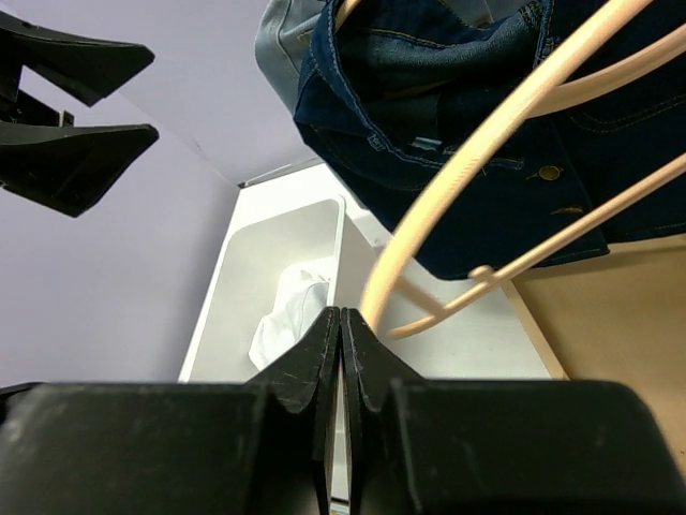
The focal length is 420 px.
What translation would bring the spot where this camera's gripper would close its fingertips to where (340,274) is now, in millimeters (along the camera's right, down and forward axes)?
(2, 7, 458)

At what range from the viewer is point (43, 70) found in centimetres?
30.6

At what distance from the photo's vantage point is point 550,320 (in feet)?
1.845

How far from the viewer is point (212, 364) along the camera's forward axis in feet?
2.332

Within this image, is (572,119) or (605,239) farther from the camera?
(605,239)

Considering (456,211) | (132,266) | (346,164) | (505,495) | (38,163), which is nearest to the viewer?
(505,495)

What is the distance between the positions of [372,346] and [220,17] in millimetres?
868

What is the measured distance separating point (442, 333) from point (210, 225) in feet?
2.460

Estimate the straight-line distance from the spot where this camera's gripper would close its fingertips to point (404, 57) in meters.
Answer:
0.195

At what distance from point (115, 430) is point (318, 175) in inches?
40.15

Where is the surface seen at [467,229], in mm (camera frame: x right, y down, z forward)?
(131, -28, 435)

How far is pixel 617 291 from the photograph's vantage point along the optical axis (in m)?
0.534

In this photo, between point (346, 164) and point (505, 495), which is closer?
point (505, 495)

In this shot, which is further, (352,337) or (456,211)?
(456,211)

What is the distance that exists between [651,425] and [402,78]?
282mm

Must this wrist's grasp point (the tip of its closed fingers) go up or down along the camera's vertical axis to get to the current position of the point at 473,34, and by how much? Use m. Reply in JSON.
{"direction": "up", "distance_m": 0.154}

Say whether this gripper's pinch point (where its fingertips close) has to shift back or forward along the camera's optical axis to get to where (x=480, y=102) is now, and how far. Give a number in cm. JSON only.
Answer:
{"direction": "forward", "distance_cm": 12.3}

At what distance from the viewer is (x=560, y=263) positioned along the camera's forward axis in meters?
0.479

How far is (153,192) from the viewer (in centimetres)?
102.4

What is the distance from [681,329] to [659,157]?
0.287 metres

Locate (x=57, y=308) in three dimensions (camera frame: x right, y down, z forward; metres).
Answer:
(-0.553, 0.102, 0.815)

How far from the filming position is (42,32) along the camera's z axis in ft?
0.970

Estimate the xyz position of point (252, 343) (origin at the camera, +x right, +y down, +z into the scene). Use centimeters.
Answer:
(-16.5, 16.4, 78.9)

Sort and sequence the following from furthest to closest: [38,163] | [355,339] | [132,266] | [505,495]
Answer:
[132,266]
[38,163]
[355,339]
[505,495]

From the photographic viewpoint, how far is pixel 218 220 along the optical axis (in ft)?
3.880

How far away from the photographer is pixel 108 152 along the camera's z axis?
0.273 metres

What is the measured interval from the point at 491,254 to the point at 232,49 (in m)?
0.684
